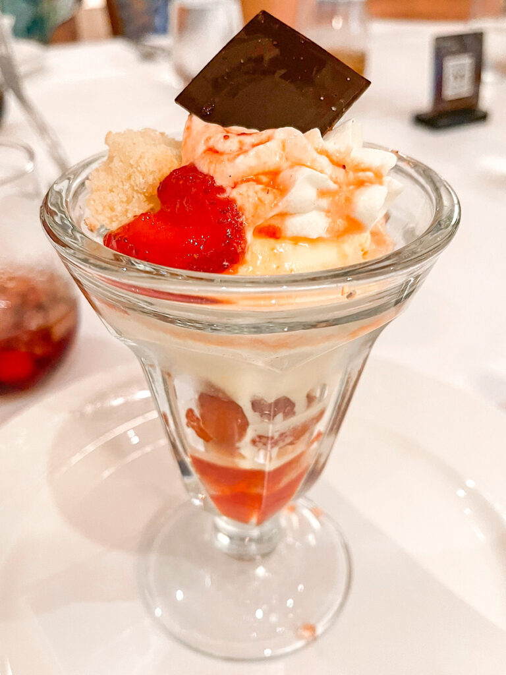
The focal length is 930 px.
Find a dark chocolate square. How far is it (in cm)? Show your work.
Pixel: (273, 82)
Edge pixels: (179, 93), (368, 82)
Size in pixels = sqrt((368 - 179)^2 + (93 - 82)^2) = 189 px
Physical size ≈ 4.8 cm
Depth = focal length * physical size / size in pixels = 930 * 4.8 / 189 = 23.6 cm
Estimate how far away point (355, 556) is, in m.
0.279
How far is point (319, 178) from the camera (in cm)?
21.5
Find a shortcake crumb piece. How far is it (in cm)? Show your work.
Pixel: (130, 176)
Edge pixels: (90, 229), (162, 133)
Size in pixels = sqrt((162 - 90)^2 + (229 - 133)^2) = 120 px
Physical size ≈ 2.9 cm
Depth = focal length * physical size / size in pixels = 930 * 2.9 / 120 = 22.5 cm
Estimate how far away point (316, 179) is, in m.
0.215
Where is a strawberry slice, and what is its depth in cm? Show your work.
Pixel: (186, 226)
Edge pixels: (104, 238), (242, 218)
Size in pixels = sqrt((242 - 104)^2 + (238 - 218)^2) = 139 px
Physical size ≈ 3.1 cm
Depth = focal length * physical size / size in pixels = 930 * 3.1 / 139 = 20.7 cm
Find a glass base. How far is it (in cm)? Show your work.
Pixel: (242, 584)
Edge pixels: (141, 582), (347, 582)
Size in pixels = 347 - 141 = 206 px
Physical size ≈ 6.3 cm
Depth = focal length * physical size / size in pixels = 930 * 6.3 / 206 = 28.4 cm
